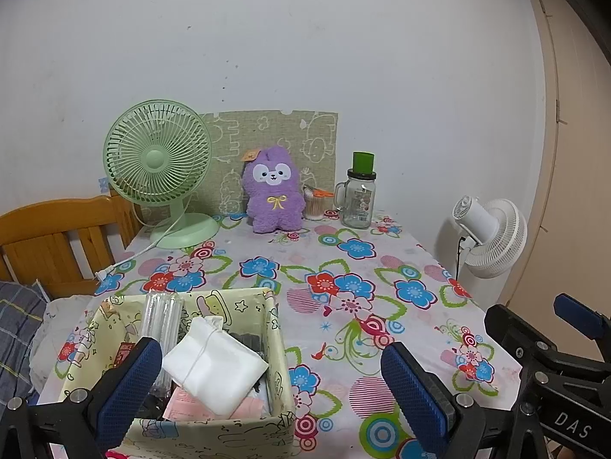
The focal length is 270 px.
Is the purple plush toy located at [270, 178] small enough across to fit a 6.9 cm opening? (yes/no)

No

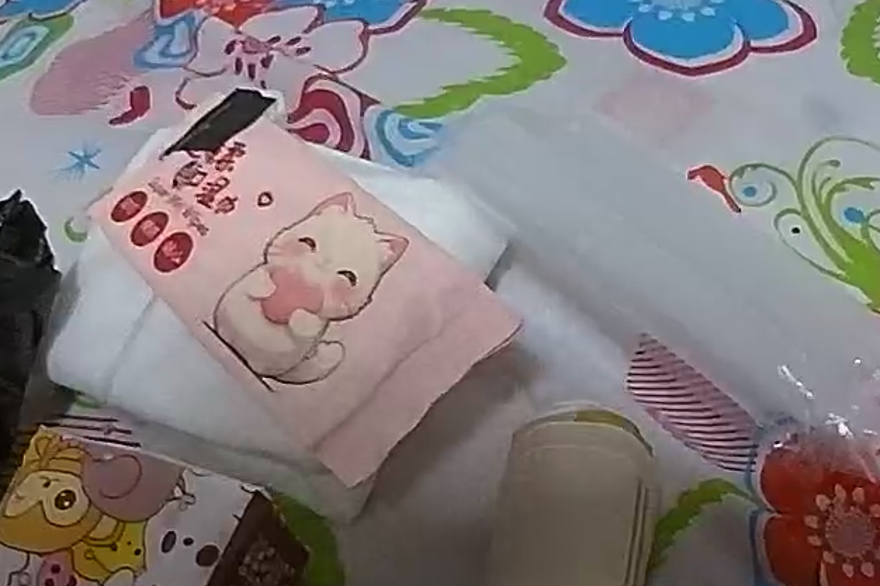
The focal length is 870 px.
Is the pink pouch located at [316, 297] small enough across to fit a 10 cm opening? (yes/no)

Yes

